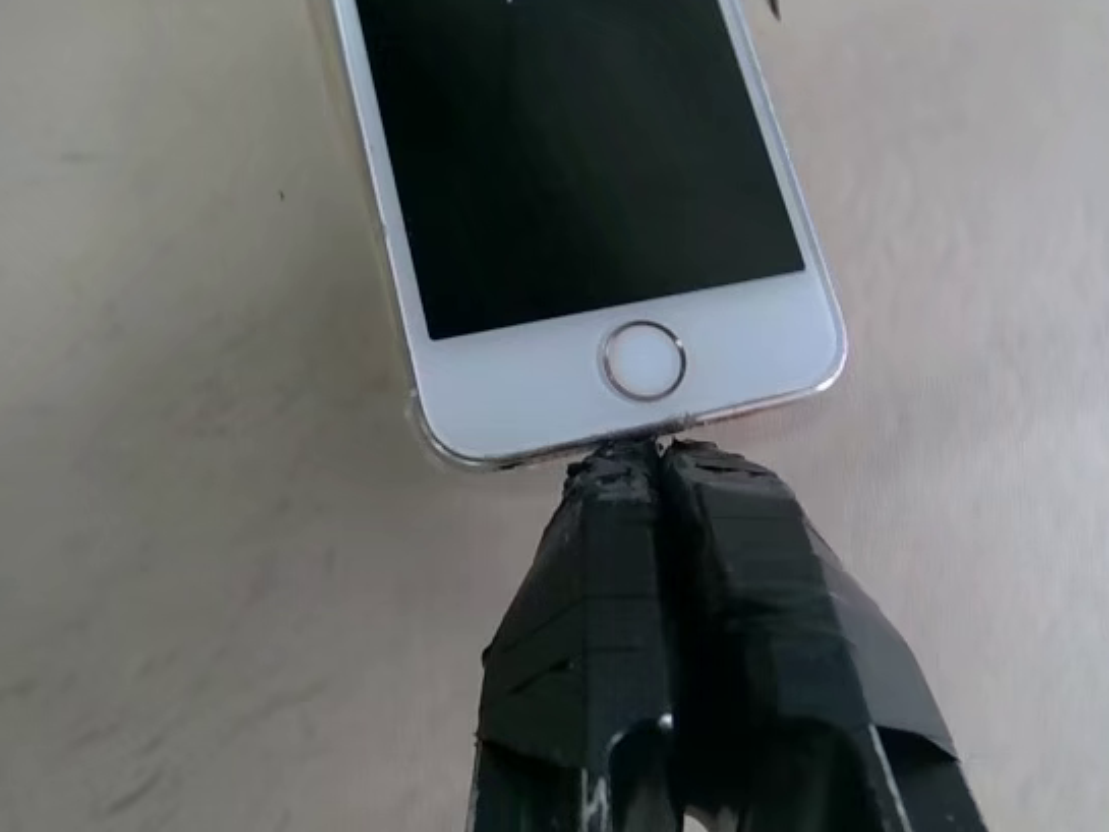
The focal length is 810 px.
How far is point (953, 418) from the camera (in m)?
0.13
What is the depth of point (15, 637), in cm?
10.3
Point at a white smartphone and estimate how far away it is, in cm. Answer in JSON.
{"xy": [607, 265], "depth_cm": 10.9}
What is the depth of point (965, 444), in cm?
12.7
